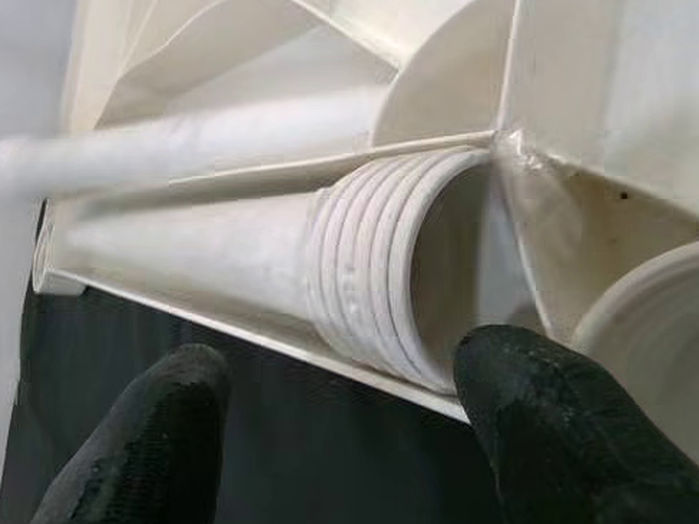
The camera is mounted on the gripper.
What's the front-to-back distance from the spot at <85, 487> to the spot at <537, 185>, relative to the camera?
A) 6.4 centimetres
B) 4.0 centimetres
A)
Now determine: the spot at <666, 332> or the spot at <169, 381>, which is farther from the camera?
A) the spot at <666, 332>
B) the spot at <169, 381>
A)
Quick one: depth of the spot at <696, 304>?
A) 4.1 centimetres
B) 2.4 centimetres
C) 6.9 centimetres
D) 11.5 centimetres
D)
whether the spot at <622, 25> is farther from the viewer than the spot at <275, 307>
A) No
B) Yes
A)
